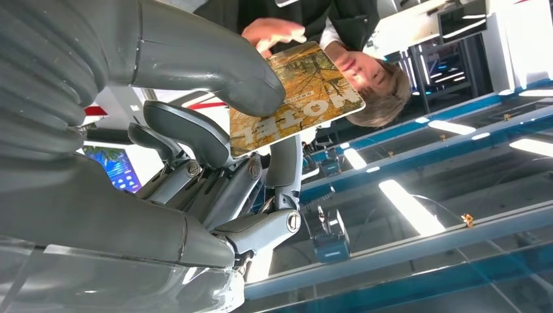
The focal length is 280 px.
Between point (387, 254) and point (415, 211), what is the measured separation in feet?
1.900

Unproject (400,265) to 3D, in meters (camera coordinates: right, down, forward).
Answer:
(0.999, 0.853, 2.247)

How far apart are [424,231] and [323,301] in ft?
3.238

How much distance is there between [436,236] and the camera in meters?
2.159

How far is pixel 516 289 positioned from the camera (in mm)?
1819

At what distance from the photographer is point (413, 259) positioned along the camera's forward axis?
2.232 metres

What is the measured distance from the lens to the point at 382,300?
6.464ft

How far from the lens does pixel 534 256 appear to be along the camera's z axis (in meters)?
1.873

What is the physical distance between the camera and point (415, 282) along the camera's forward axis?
1955 mm

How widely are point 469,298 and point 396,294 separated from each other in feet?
1.475

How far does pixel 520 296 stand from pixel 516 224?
525mm

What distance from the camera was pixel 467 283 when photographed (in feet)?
6.209

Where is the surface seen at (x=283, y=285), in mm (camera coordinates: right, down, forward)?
(62, 1051, 2332)

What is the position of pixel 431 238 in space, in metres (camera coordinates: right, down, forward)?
(1.208, 0.611, 2.167)

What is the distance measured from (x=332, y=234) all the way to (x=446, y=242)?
2.909 feet

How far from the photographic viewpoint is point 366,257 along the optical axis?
223.0 cm

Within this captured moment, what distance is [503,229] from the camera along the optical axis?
81.84 inches

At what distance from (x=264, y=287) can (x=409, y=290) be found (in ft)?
3.686
